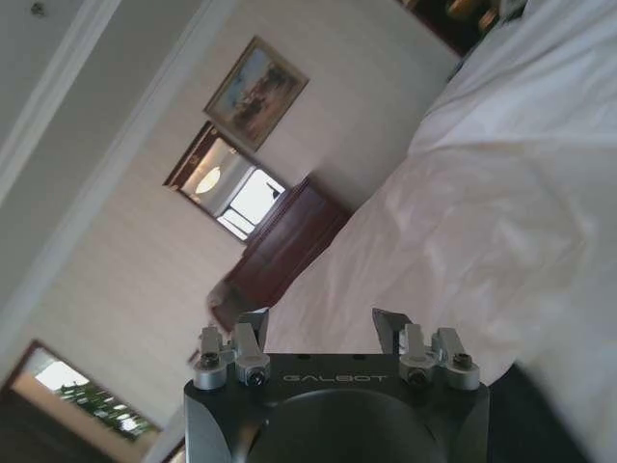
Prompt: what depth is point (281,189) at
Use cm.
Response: 350.8

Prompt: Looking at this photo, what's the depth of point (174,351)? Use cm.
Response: 393.6

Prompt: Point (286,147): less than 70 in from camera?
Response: no

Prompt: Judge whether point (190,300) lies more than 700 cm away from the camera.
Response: no

